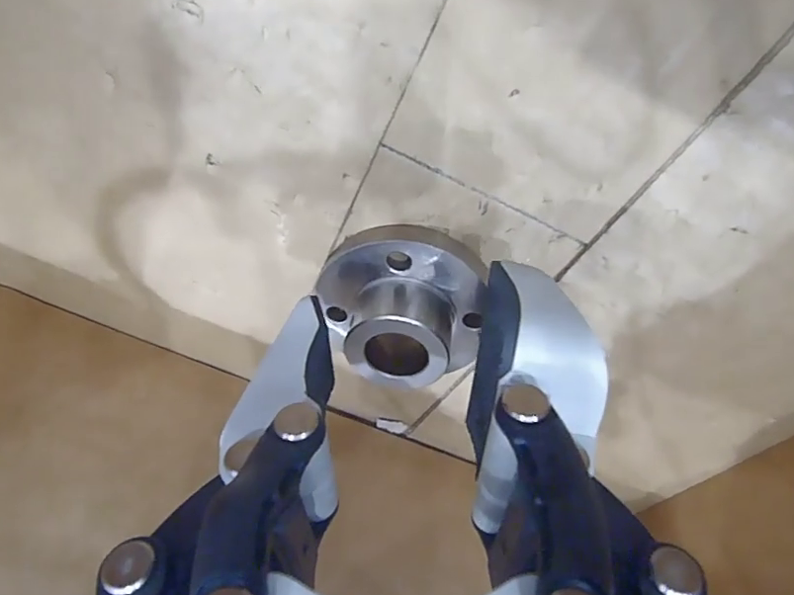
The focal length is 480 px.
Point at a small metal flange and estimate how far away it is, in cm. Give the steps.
Pixel: (400, 294)
Edges: (390, 385), (406, 225)
Size in the image = sqrt((406 - 390)^2 + (385 - 225)^2) = 161 px
Actual size: about 4.5 cm
Distance = focal length * actual size / size in the image = 480 * 4.5 / 161 = 13.4 cm
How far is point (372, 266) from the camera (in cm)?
13.4
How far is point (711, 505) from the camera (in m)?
0.185
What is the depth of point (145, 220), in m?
0.140
